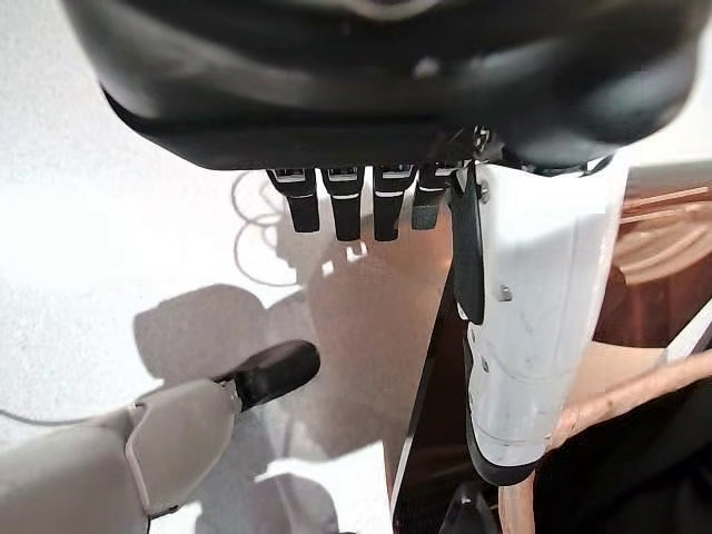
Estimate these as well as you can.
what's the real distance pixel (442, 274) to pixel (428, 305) From pixel (442, 274) to pixel (428, 305) it is 2 in.
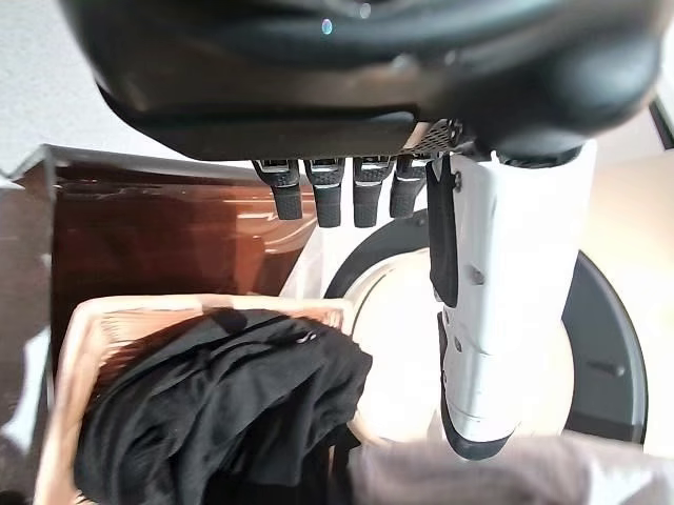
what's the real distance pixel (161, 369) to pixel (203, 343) From pixel (161, 369) to pixel (203, 343) it is 1 in.
